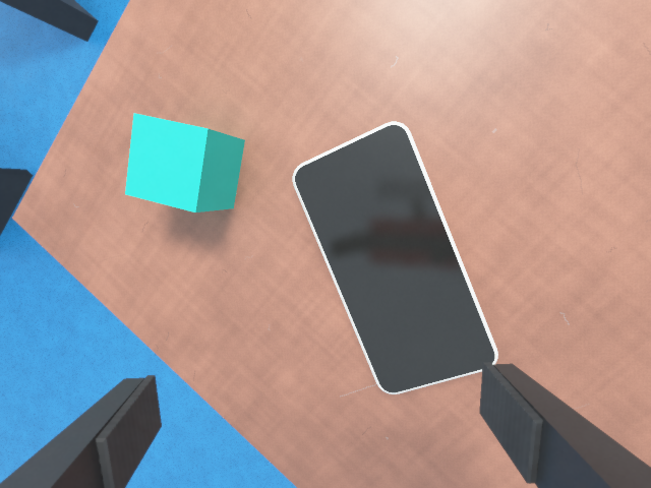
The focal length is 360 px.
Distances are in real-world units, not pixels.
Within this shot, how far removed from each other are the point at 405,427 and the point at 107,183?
0.827 ft

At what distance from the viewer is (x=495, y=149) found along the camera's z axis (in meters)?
0.192

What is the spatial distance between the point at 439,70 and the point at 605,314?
0.156 m

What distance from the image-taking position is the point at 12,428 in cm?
163.1

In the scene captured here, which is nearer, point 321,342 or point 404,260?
point 404,260

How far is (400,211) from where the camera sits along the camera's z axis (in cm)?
19.9

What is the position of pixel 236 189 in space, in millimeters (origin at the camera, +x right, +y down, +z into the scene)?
(-55, -34, 226)

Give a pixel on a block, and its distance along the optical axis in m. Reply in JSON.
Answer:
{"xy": [183, 165], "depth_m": 0.185}

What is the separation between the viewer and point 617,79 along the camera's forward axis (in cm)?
17.6

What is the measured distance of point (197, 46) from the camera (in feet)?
0.717

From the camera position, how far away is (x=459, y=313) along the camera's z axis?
200 mm

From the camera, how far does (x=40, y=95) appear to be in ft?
4.421

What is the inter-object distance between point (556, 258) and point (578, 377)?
0.068 metres

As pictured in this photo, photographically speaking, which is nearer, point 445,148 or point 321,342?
point 445,148

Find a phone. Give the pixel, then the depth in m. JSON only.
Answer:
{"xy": [394, 260], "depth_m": 0.203}

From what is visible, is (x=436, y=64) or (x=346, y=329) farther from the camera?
(x=346, y=329)

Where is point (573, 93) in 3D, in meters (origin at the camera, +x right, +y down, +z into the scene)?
(0.123, -0.075, 0.180)

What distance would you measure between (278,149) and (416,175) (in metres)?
0.083

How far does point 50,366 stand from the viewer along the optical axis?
1529 mm
